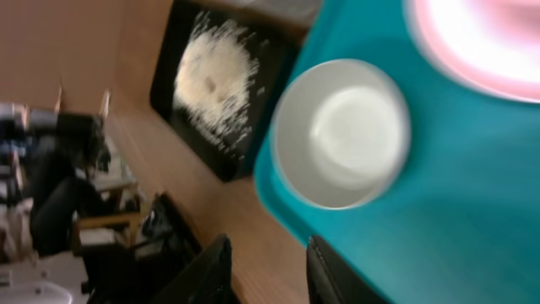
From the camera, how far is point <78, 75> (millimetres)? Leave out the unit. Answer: 696
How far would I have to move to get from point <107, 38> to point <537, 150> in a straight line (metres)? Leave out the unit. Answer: 0.836
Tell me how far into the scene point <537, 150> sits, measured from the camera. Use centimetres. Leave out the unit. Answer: 17.1
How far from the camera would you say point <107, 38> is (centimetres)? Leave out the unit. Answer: 69.7
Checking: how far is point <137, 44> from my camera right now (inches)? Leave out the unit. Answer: 24.7
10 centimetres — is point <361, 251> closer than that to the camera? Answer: no
